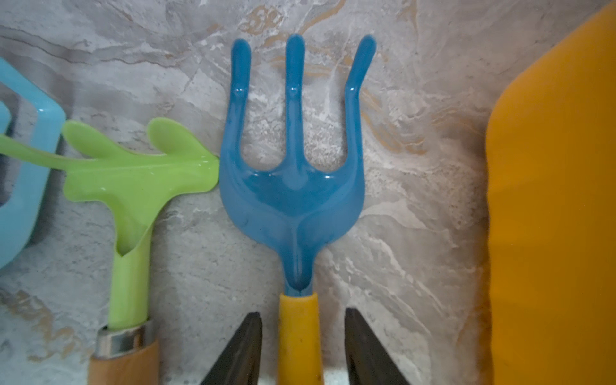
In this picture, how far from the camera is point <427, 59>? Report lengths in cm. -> 12.4 centimetres
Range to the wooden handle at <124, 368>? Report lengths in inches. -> 3.2 inches
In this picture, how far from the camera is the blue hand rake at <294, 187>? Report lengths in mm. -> 103 millimetres
